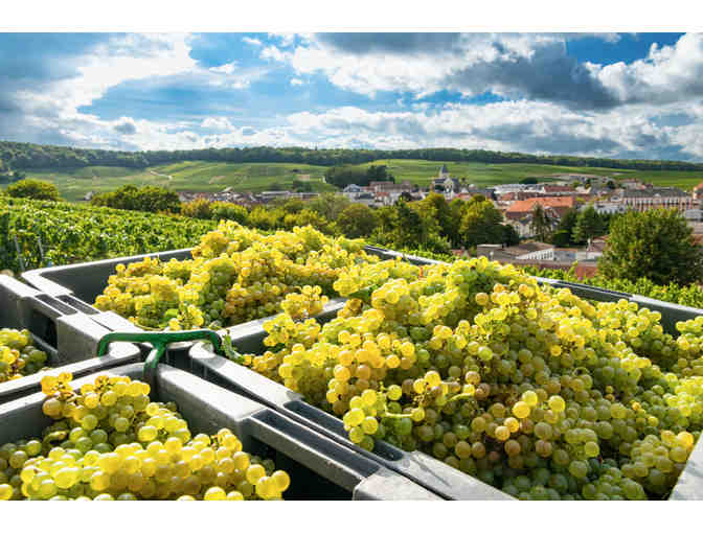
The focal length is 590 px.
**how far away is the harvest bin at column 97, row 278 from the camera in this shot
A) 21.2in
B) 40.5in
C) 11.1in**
B)

